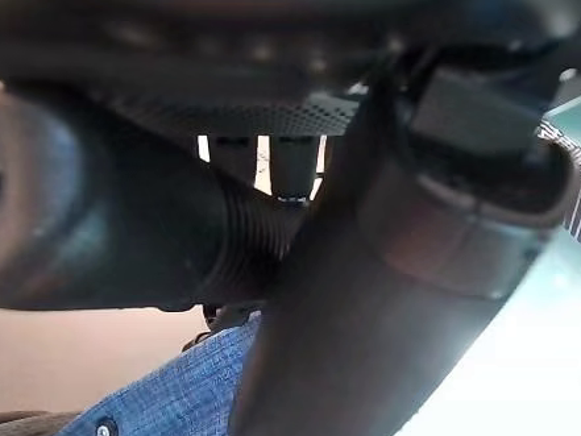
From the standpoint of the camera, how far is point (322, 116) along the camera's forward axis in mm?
91

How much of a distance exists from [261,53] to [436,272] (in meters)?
0.033

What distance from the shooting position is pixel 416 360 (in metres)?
0.052

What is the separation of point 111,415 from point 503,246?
0.649 feet

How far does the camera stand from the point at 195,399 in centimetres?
17.0

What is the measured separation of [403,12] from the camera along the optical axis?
47 millimetres

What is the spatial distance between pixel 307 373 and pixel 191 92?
43 mm

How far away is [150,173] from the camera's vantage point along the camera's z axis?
0.053 metres

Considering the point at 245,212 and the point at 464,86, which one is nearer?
the point at 464,86

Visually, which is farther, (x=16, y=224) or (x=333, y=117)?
(x=333, y=117)

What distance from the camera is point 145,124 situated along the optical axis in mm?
69

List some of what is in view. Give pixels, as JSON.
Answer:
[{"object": "black handle", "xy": [86, 219]}]

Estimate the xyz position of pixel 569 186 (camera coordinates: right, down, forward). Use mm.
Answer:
(32, -3, 49)

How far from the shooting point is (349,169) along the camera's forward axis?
5.2 centimetres

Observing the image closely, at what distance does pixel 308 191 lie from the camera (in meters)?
0.138

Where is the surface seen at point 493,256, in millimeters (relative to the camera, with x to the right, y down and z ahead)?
(23, 4, 47)
